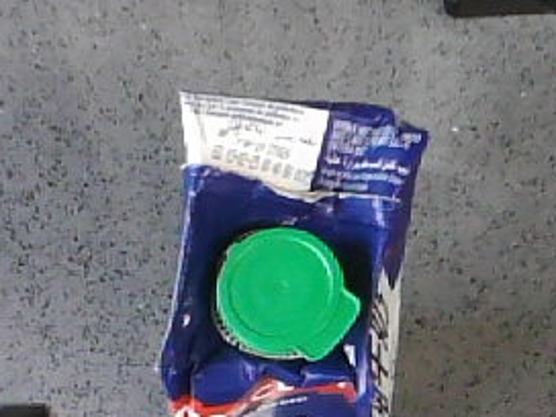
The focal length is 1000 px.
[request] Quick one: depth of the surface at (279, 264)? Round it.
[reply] 10 inches.
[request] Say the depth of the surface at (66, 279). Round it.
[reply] 18 inches.
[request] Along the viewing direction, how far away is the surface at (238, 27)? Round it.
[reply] 20 inches.
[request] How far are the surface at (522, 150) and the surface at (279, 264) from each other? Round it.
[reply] 10 inches.
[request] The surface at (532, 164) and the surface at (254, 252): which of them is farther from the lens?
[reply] The surface at (532, 164).
